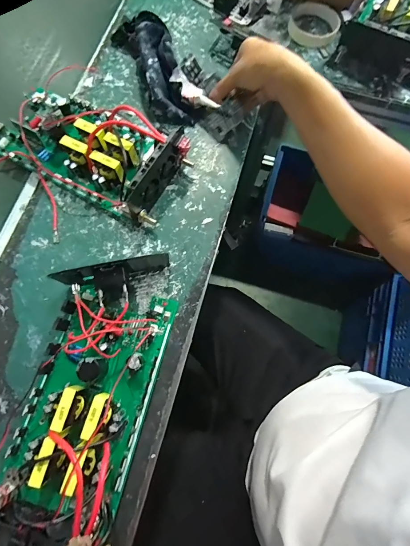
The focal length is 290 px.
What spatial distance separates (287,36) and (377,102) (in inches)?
7.67

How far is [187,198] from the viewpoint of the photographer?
414 mm

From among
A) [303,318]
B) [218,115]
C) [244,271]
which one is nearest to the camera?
[218,115]

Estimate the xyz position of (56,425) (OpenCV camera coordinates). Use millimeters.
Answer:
(-154, 157, 297)

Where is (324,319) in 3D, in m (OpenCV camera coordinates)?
(0.444, 0.172, 1.073)

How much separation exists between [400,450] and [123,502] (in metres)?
0.28

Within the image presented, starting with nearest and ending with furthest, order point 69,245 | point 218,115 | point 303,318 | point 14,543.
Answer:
point 14,543
point 69,245
point 218,115
point 303,318

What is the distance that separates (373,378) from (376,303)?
57.0 cm

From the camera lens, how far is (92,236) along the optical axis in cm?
39.3

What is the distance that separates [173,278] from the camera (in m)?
0.39

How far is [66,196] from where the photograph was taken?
402 mm

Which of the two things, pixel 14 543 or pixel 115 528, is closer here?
pixel 14 543

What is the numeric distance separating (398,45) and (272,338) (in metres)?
0.50

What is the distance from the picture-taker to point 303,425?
347 mm

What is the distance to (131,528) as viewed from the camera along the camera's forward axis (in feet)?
1.03

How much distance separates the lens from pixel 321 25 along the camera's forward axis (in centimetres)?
51.1

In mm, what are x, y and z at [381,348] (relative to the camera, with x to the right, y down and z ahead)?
(501, 213, 824)

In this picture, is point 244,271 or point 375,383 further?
point 244,271

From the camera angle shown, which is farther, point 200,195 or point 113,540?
point 200,195

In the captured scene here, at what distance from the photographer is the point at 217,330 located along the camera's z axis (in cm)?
55.3

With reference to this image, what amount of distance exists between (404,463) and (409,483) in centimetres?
1.4

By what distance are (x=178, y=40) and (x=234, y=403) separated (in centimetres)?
64.0

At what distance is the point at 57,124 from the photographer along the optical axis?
387 mm
